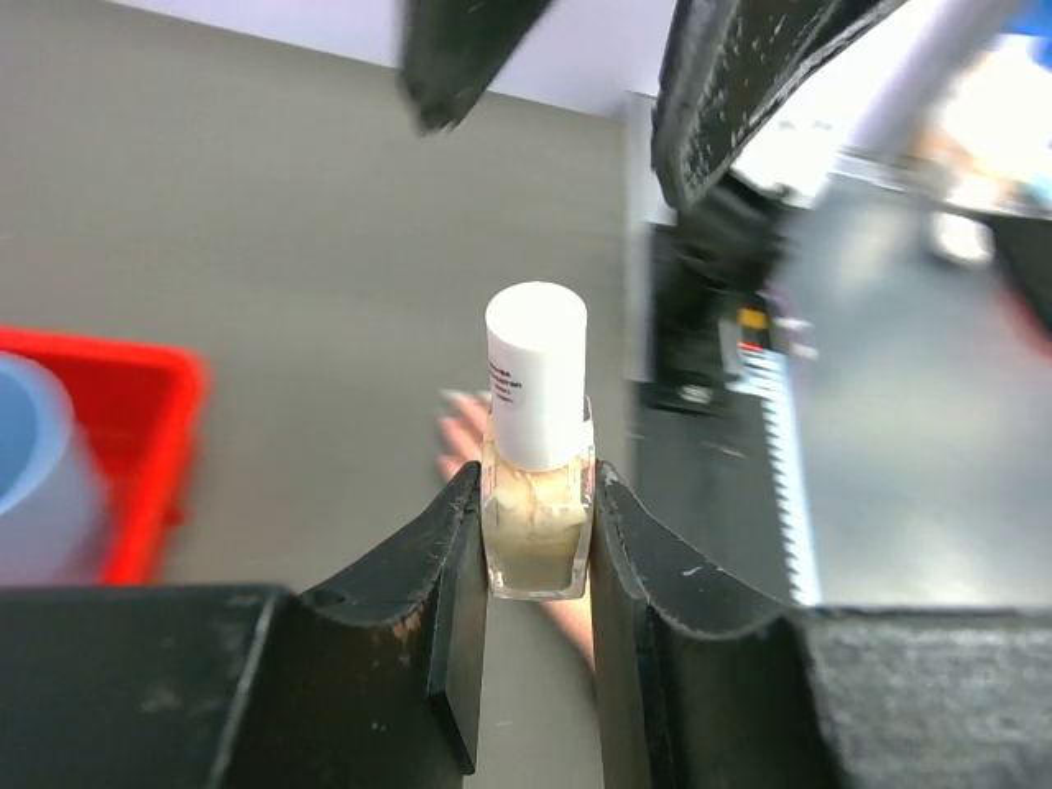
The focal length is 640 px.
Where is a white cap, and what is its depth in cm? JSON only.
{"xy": [535, 319], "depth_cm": 9.5}
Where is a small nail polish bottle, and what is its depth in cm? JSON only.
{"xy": [538, 442], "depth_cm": 10.7}
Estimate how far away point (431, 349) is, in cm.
48.0
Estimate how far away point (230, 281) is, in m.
0.476
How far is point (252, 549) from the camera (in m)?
0.378
